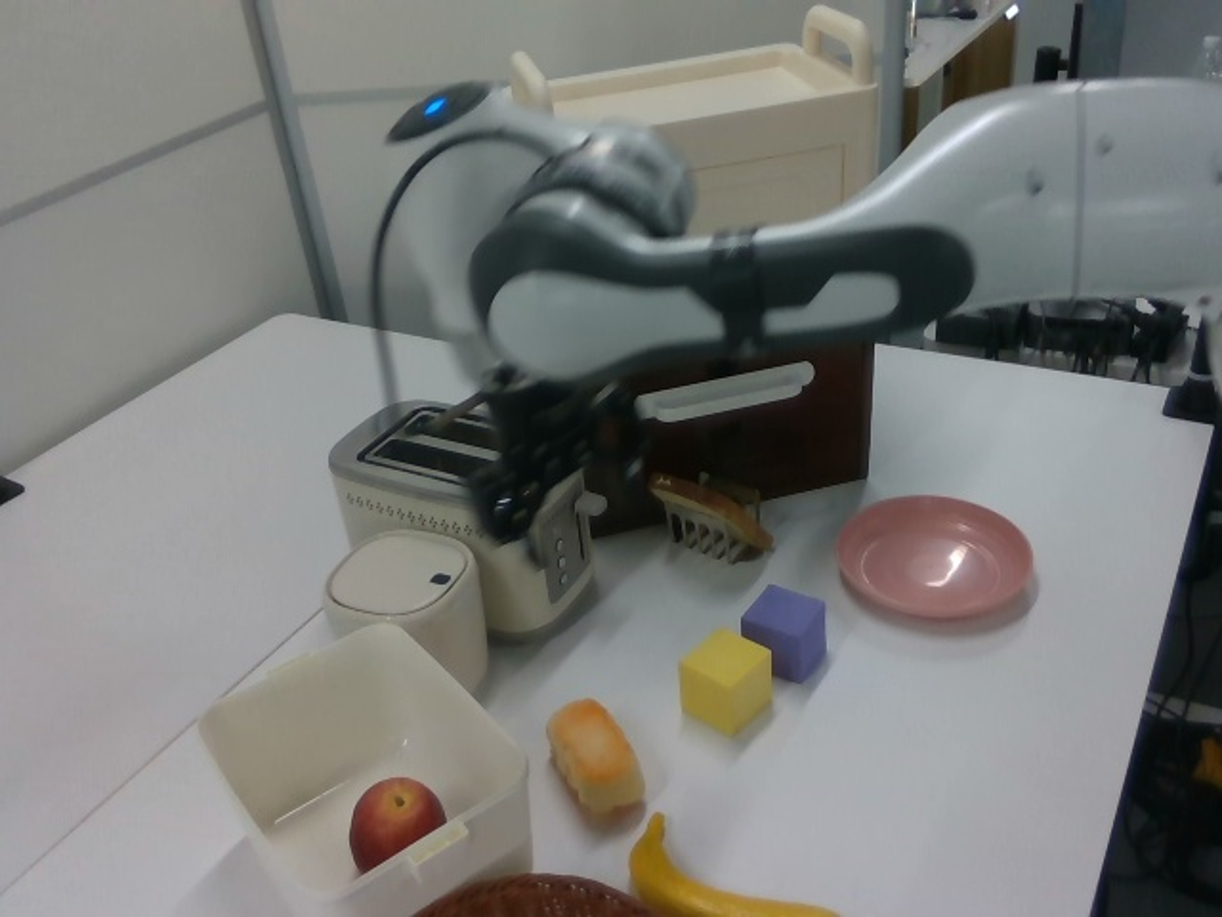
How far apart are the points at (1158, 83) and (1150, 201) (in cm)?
6.7
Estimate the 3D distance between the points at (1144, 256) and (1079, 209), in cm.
4.0
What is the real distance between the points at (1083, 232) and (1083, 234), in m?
0.001
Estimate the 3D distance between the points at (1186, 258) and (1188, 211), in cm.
2.5
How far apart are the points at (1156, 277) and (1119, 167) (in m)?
0.06
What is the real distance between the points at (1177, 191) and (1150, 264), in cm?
3.7
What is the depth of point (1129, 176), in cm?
54.8
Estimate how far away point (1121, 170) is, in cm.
54.9
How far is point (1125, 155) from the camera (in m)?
0.55
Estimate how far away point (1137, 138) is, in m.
0.55
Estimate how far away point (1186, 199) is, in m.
0.54
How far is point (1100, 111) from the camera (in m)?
0.56
